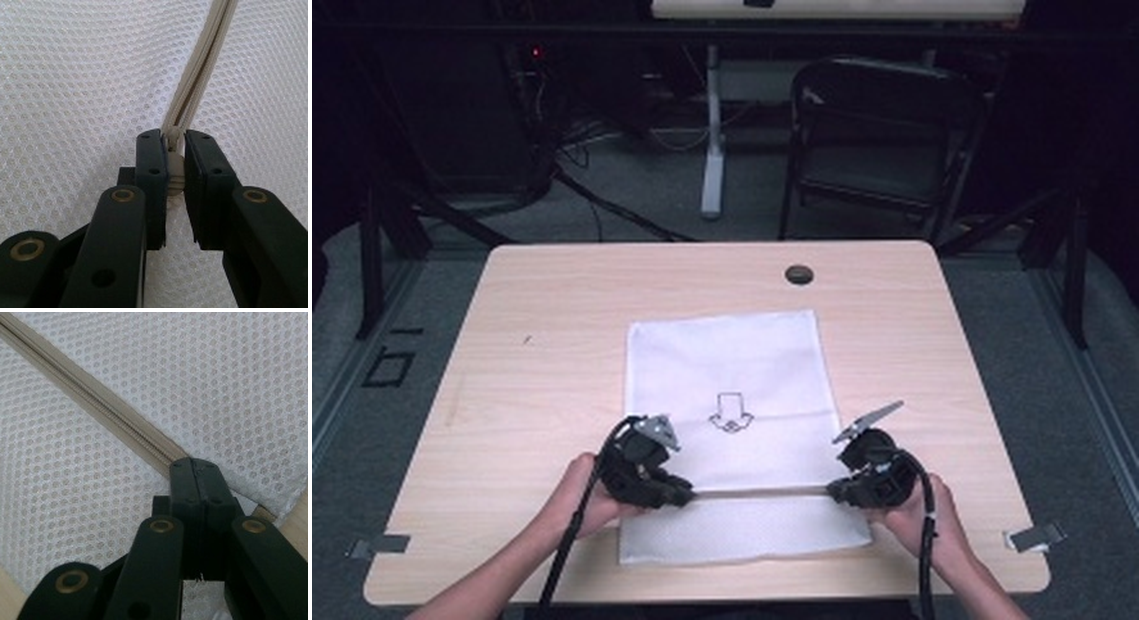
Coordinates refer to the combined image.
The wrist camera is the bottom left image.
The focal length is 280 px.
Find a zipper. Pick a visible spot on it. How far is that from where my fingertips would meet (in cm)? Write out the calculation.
Where the fingertips would meet: at (189, 482), depth ≈ 11.2 cm
Zipper: at (89, 394), depth ≈ 12.8 cm
Forward = object depth - fingertip depth = 12.8 - 11.2 = 1.6 cm
Right of the fingertips ≈ -4.5 cm
Down from the fingertips ≈ -3.9 cm
Distance = √(forward² + right² + down²) = √(1.6² + (-4.5)² + (-3.9)²) = 6.2 cm
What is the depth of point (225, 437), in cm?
10.9
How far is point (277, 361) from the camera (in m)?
0.113
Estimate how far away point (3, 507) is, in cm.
12.6
